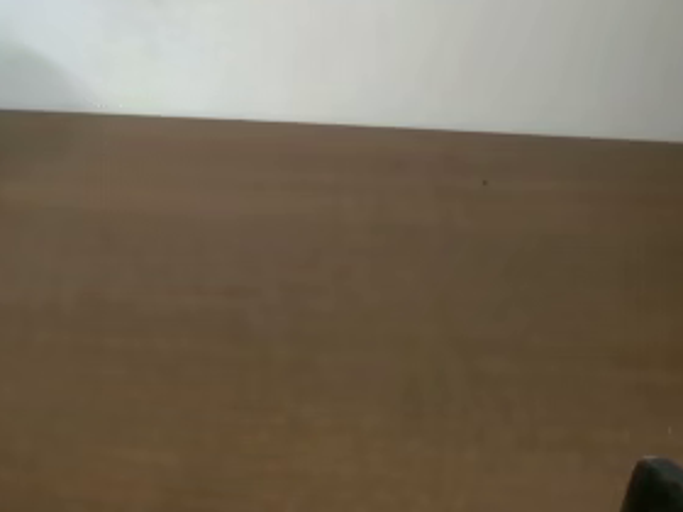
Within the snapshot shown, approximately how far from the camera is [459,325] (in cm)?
41.9

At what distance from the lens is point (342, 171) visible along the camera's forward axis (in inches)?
22.06

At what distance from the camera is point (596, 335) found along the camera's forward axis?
1.401ft

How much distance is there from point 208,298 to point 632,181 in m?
0.33

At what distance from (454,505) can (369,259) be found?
176mm

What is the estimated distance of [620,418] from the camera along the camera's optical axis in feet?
1.23

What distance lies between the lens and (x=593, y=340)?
42.3cm

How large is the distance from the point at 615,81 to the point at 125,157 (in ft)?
1.24

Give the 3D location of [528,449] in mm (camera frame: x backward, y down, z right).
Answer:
(-350, 81, 76)

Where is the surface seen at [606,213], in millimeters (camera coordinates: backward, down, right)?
(-544, -29, 170)

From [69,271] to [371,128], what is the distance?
11.48 inches

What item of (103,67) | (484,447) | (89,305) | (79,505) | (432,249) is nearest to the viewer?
(79,505)

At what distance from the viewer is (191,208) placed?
19.50 inches

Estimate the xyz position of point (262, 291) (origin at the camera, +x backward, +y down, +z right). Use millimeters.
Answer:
(-428, 19, -44)

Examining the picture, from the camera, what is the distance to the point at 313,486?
0.32 m

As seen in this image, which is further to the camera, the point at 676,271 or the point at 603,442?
the point at 676,271

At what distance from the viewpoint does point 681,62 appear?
62.8 cm

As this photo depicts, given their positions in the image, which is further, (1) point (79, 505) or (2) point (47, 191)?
(2) point (47, 191)

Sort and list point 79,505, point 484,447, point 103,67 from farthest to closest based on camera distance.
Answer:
1. point 103,67
2. point 484,447
3. point 79,505

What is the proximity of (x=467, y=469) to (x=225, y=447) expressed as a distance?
9.8 cm

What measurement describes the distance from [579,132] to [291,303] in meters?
0.34

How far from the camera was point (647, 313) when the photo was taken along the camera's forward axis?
17.72 inches

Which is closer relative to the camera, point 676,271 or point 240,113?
point 676,271
